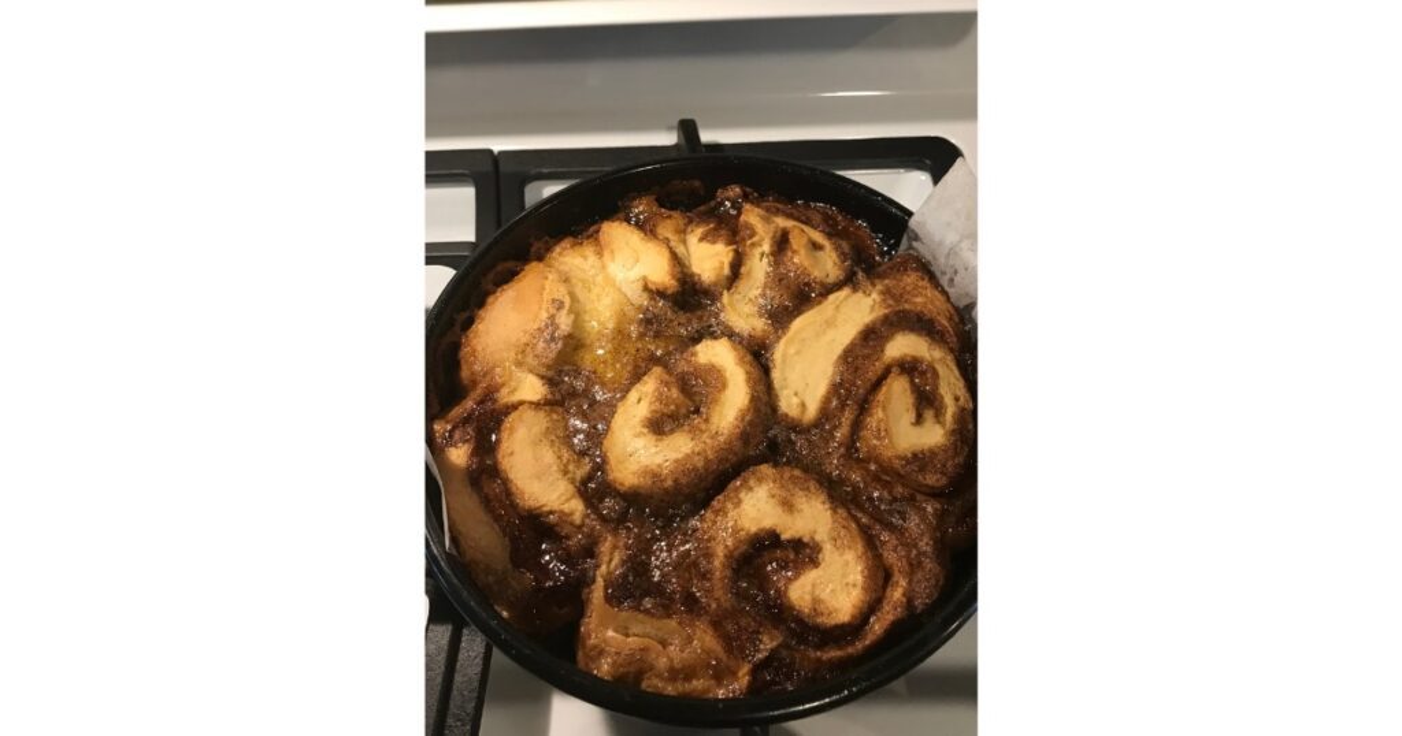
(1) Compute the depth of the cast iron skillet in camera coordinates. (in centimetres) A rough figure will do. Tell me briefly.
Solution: About 49 cm.
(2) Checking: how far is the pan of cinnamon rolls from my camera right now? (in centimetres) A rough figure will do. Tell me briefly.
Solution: About 47 cm.
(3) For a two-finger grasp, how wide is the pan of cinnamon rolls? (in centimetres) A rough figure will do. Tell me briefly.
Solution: About 23 cm, judging by the image.
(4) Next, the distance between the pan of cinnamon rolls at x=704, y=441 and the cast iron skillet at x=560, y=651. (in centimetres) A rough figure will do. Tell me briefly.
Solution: 11 cm
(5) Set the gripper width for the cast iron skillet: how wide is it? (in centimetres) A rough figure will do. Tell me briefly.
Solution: That'd be about 22 cm.
